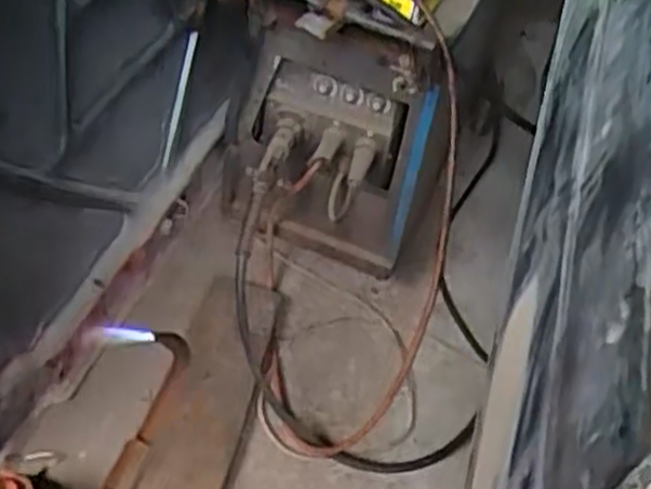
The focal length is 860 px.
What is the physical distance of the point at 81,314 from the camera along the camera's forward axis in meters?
1.568

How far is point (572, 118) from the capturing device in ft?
3.050

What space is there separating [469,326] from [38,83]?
3.321 feet

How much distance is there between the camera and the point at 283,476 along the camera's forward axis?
5.069ft

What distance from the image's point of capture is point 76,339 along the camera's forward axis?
1528mm

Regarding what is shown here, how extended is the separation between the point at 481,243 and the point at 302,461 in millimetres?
619

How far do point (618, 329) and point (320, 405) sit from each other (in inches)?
42.55

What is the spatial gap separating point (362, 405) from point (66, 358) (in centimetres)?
55.3

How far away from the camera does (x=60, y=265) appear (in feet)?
4.888

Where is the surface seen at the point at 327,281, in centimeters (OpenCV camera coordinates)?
(0.3, 7.6, 181.6)

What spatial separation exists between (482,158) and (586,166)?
56.03 inches

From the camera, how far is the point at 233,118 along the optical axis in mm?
1660

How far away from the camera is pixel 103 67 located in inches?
56.58

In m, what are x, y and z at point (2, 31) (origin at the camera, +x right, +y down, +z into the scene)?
(-0.419, -0.276, 1.101)

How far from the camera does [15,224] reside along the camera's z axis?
53.31 inches

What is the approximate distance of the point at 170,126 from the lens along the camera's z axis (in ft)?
5.593

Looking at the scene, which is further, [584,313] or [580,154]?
[580,154]

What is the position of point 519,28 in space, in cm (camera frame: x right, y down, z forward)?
(55.9, -62.4, 245.6)

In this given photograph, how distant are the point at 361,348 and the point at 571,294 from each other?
1062 mm
